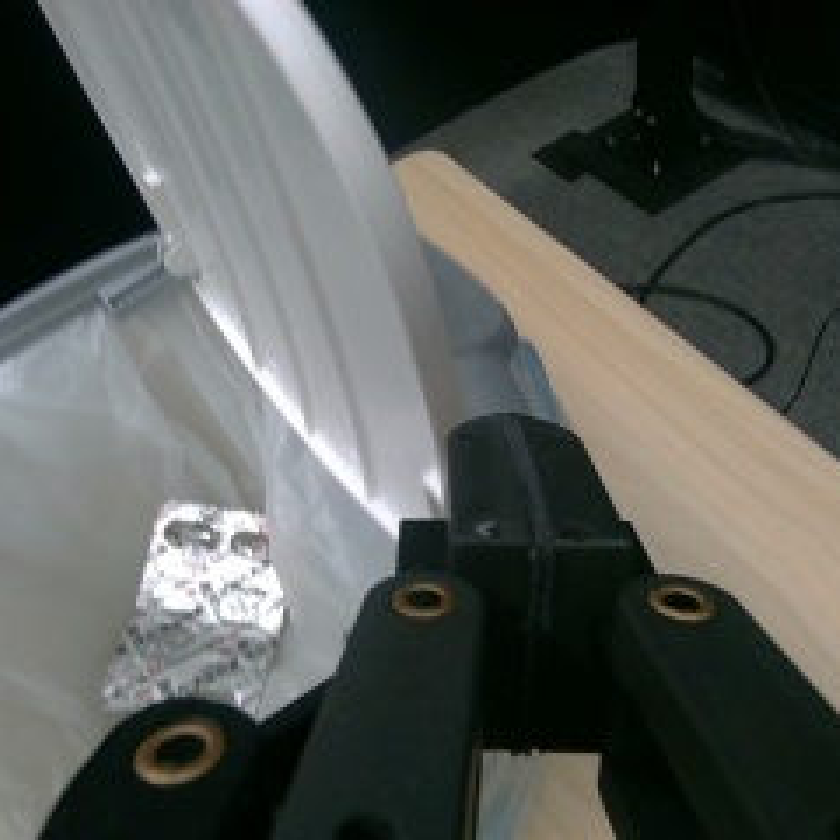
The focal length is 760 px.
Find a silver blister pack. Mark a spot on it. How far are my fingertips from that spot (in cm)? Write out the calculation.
Where the fingertips would meet: at (489, 464), depth: about 11.2 cm
Silver blister pack: at (204, 607), depth: about 29.3 cm
Ahead = object depth - fingertip depth = 29.3 - 11.2 = 18.1 cm
Right of the fingertips: about -9.5 cm
Down from the fingertips: about 6.6 cm
Straight-line distance = sqrt(ahead^2 + right^2 + down^2) = sqrt(18.1^2 + (-9.5)^2 + 6.6^2) = 21.5 cm
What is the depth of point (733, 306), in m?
1.32
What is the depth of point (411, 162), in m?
0.66
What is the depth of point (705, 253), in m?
1.40
